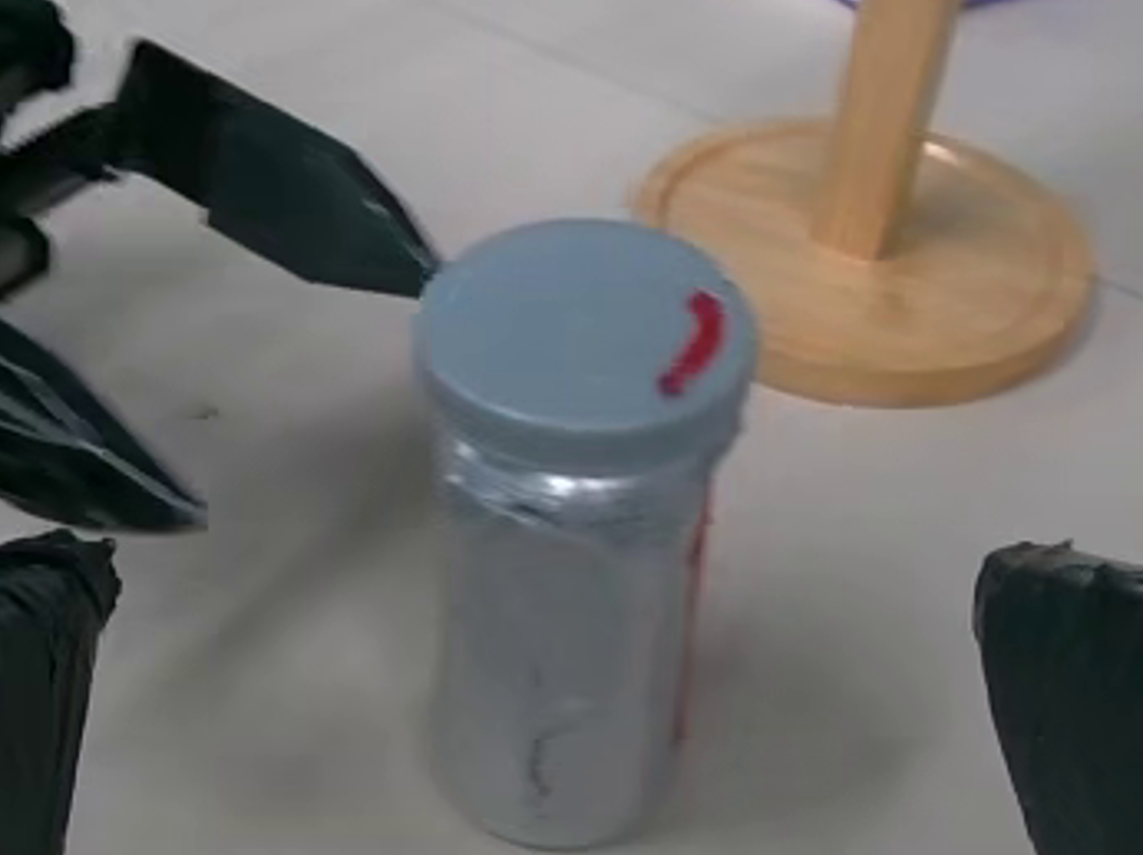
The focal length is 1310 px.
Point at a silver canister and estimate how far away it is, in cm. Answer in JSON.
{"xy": [586, 341], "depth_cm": 18.9}
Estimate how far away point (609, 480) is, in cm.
18.5
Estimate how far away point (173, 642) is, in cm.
27.5
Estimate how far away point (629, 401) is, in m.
0.18
